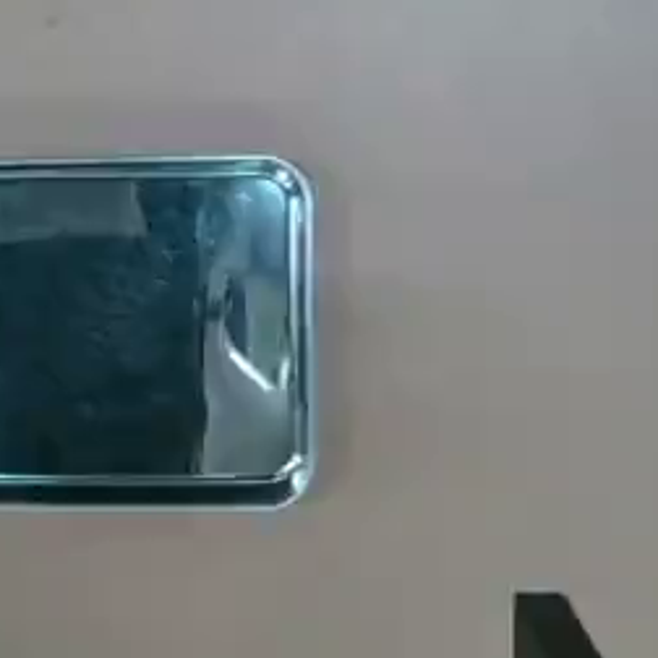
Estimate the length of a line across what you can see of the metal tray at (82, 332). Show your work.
Actual size ~ 20.5 cm
Edge pixels: (79, 160), (81, 505)
Size in pixels = sqrt((81 - 79)**2 + (505 - 160)**2) = 345 px
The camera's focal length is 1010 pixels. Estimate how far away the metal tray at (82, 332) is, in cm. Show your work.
Depth = focal length * actual size / size in pixels = 1010 * 20.5 / 345 = 60.0 cm
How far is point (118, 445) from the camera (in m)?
0.596
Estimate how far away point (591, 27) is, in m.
0.559
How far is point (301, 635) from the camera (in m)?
0.610
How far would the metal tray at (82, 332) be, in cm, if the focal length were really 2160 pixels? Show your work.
Depth = focal length * actual size / size in pixels = 2160 * 20.5 / 345 = 128.3 cm
